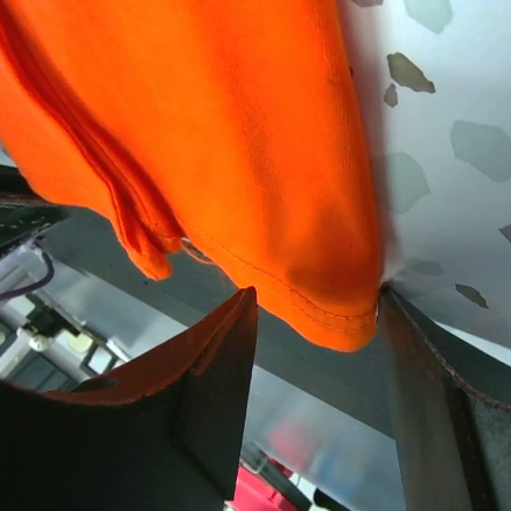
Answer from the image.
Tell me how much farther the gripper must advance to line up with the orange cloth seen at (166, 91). 1.0 in along the approach axis.
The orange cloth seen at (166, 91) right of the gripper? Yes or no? No.
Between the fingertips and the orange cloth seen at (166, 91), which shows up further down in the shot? The fingertips are further down in the shot.
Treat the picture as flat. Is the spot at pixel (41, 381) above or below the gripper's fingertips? In the picture, the spot at pixel (41, 381) is below the gripper's fingertips.
